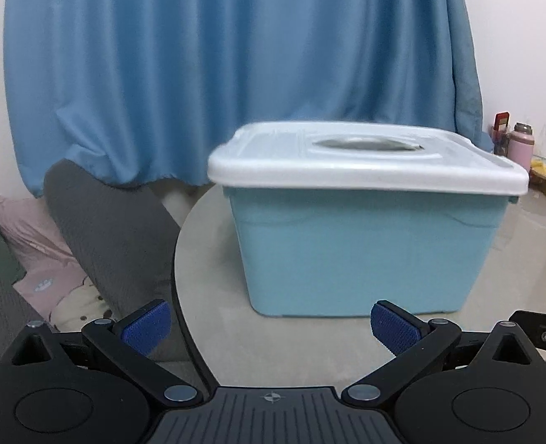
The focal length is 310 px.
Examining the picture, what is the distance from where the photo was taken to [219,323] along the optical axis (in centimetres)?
33.7

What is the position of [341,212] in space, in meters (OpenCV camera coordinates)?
(0.059, -0.008, 0.264)

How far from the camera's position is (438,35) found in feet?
2.23

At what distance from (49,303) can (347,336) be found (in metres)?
0.97

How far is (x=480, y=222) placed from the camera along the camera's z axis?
0.839 ft

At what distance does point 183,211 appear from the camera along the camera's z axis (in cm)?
106.3

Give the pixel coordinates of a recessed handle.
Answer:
[366,145]

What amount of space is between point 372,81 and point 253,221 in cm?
71.0

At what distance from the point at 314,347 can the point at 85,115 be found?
858mm

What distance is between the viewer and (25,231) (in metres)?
1.00

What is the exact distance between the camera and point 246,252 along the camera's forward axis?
30.1 cm

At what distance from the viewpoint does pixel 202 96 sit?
812mm

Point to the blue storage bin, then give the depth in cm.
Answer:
[360,252], 28.5 cm

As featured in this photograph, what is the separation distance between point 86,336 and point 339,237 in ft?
0.76

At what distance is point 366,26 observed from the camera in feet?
2.29

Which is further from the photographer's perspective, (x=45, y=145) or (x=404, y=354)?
(x=45, y=145)

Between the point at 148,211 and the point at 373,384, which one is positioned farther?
the point at 148,211

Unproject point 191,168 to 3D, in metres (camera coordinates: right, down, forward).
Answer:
(-0.246, -0.160, 0.908)

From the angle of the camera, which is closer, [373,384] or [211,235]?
[373,384]
